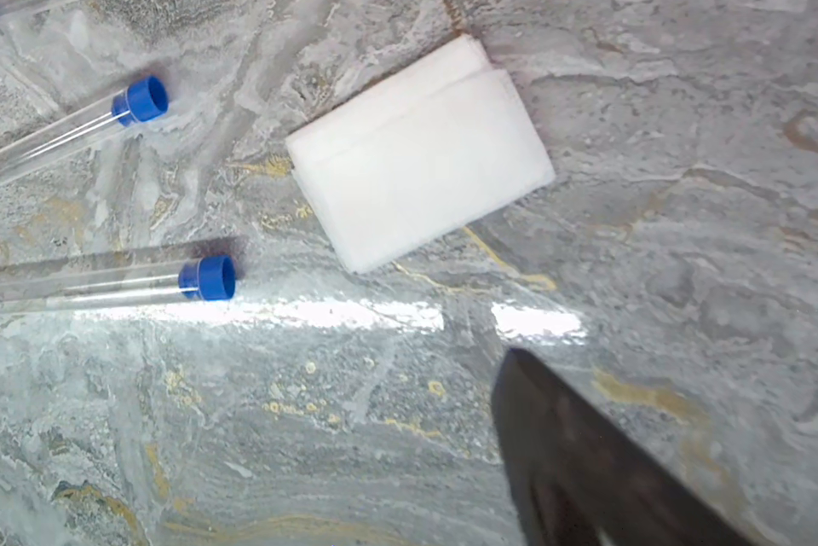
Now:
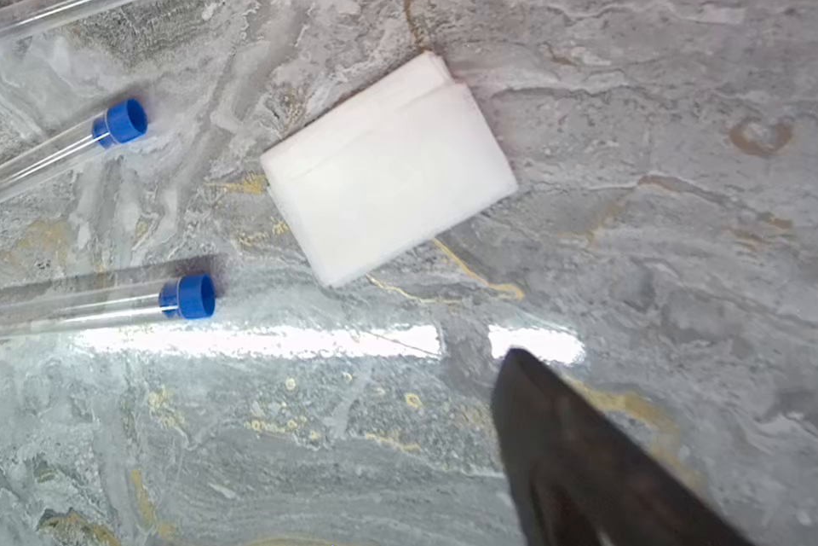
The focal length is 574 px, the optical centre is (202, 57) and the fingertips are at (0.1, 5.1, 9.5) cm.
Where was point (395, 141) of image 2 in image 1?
[428, 127]
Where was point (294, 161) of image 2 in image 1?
[320, 145]
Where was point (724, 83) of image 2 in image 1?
[781, 74]
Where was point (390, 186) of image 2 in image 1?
[421, 173]
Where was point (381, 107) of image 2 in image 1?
[414, 92]
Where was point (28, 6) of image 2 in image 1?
out of view
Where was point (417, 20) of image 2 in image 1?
[455, 2]
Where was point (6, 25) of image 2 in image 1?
out of view
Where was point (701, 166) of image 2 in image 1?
[751, 161]
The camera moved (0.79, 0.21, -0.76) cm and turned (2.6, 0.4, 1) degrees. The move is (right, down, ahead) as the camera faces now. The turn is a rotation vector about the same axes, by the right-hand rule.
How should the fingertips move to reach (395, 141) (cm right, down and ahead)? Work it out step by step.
Same point in image 1: (428, 127)
Lens distortion: small
With the camera's turn undone = (428, 127) rotated by (-2.6, -0.4, -1) degrees = (426, 149)
Disparity in x = 426 - 395 = 31 px
Pixels from centre = 426 - 202 = 224 px
Depth = (focal length * move right - pixels from centre * move ahead) / disparity = (574 * 0.79 - 224 * (-0.76)) / 31 = (453.46 - (-170.24)) / 31 = 623.7 / 31 = 20.1 cm
Right of the camera ~ 6.7 cm
Down from the camera ~ 2.7 cm
Offset = (right, down, depth) - fingertips = (6.7, 2.7, 20.1) - (0.1, 5.1, 9.5) = (6.6, -2.4, 10.6) cm
Would the fingertips close on that exact spot? no
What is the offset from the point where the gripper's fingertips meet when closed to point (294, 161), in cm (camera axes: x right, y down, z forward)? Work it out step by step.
Same point in image 1: (320, 145)
Lens distortion: small
With the camera's turn undone = (320, 145) rotated by (-2.6, -0.4, -1) degrees = (319, 170)
Disparity in x = 319 - 294 = 25 px
Pixels from centre = 319 - 202 = 117 px
Depth = (focal length * move right - pixels from centre * move ahead) / disparity = (574 * 0.79 - 117 * (-0.76)) / 25 = (453.46 - (-88.92)) / 25 = 542.38 / 25 = 21.7 cm
Right of the camera ~ 3.5 cm
Down from the camera ~ 3.7 cm
Offset = (right, down, depth) - fingertips = (3.5, 3.7, 21.7) - (0.1, 5.1, 9.5) = (3.4, -1.4, 12.2) cm
Would the fingertips close on that exact spot? no
